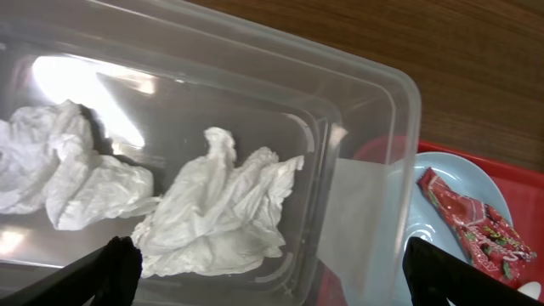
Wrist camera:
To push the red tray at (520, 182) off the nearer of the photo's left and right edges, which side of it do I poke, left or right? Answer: left
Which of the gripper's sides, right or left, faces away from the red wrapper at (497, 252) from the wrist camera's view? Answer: left
